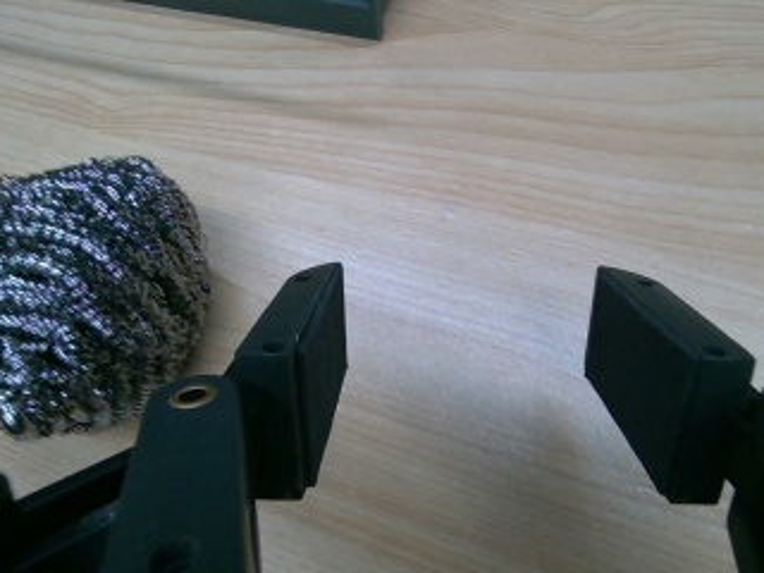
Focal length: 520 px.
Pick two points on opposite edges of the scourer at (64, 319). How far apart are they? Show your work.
True span ≈ 5.5 cm
Edge pixels: (64, 168), (64, 430)
Apparent span = 430 - 168 = 262 px
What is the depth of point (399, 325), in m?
0.134
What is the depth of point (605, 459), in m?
0.114
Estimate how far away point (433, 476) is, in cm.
11.5
